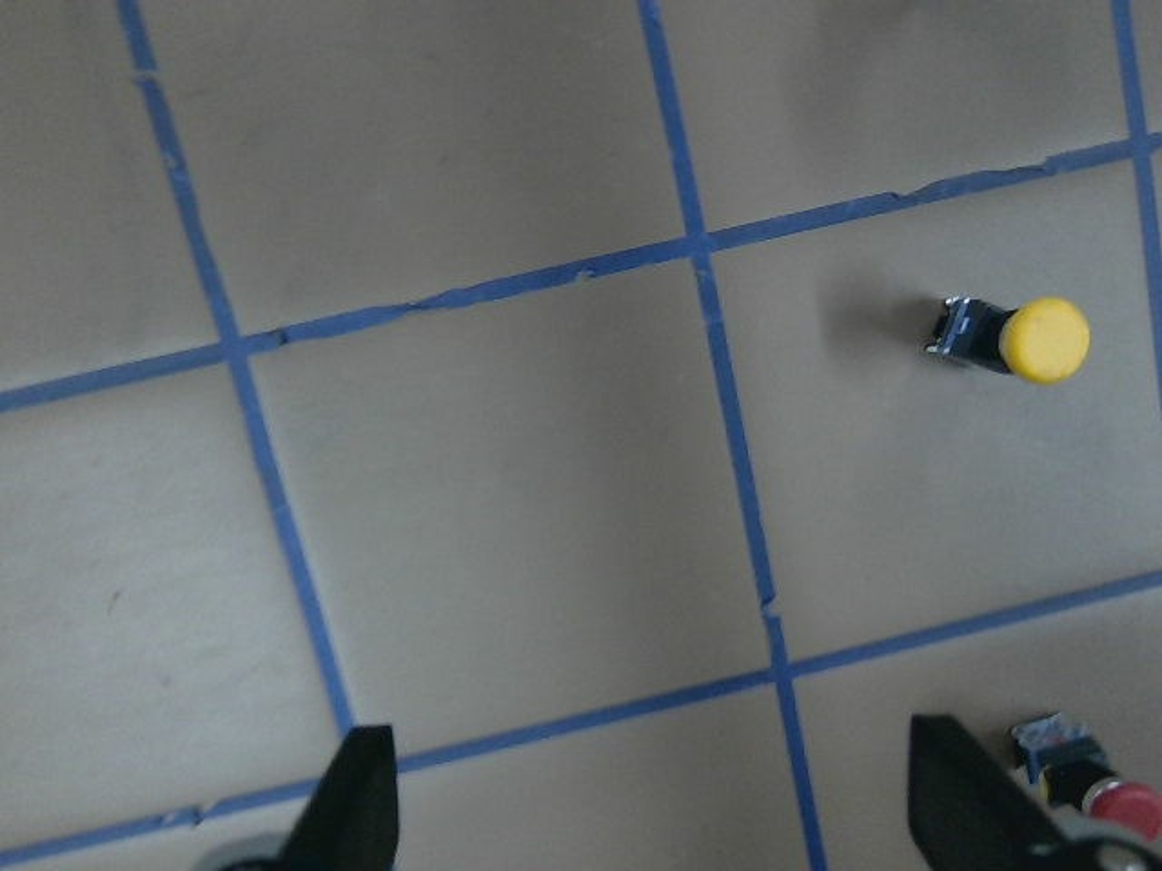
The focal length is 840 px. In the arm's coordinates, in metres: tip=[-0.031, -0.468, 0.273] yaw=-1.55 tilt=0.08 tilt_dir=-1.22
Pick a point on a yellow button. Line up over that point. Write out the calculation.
Yellow button: pixel (1046, 334)
Going straight down, the gripper lands at: (567, 501)
Error right in the picture: about 0.208 m
Error up in the picture: about 0.079 m
Picture right, in the arm's axes = (cos(yaw), sin(yaw)) = (cos(-1.55), sin(-1.55)) = (0.021, -1.000)
Picture up, in the arm's axes = (-sin(yaw), cos(yaw)) = (1.000, 0.021)
Move = error right * picture right + error up * picture up = 0.208 * (0.021, -1.000) + 0.079 * (1.000, 0.021) = (0.083, -0.206) m
Goal = tip + move = (-0.031, -0.468) + (0.083, -0.206) = (0.052, -0.674) m
Length of the move = sqrt(0.083^2 + (-0.206)^2) = 0.222 m
Lined up already (within 0.02 m)? 0.222 >= 0.02, so no
